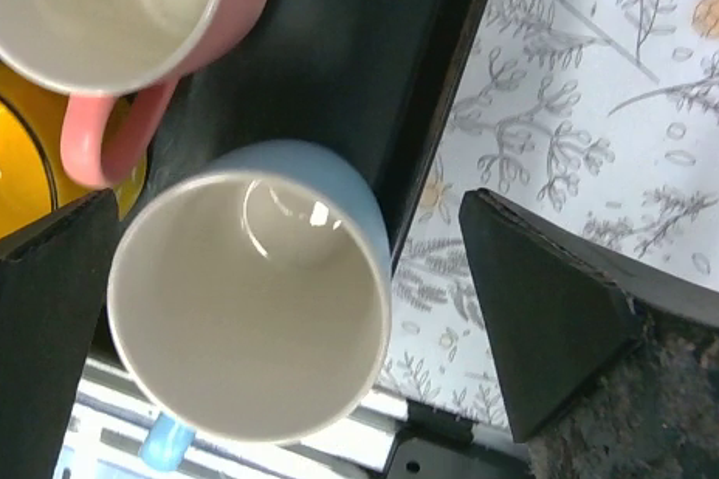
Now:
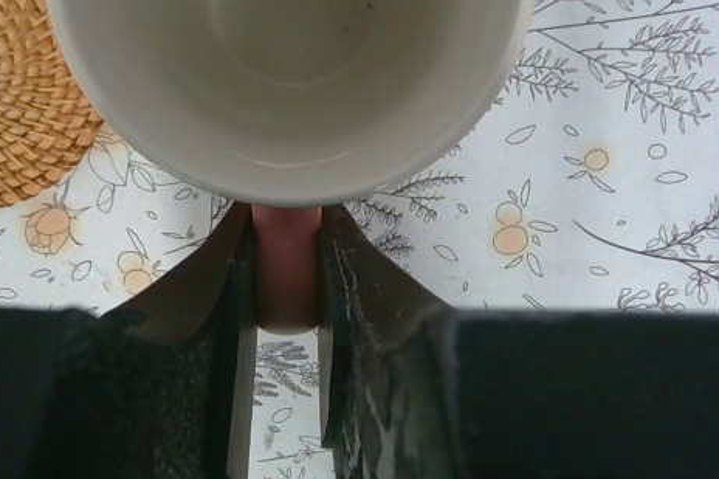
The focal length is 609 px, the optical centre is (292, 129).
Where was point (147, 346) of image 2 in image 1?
on the gripper
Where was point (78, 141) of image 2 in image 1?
out of view
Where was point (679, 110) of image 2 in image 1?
out of view
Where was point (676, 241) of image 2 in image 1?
out of view
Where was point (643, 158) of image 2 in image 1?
out of view
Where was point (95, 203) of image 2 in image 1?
out of view
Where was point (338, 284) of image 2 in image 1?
on the gripper
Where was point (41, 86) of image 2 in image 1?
out of view
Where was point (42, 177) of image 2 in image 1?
out of view
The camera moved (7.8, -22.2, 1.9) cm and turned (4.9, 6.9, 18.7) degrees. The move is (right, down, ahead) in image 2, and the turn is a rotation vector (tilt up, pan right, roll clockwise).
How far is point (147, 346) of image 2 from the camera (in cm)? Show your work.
Match in image 1: it moves with the camera, so can't triangulate
Depth ≈ 4.3 cm
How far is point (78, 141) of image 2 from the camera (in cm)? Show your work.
Match in image 1: out of view, so can't triangulate
Depth ≈ 21.5 cm
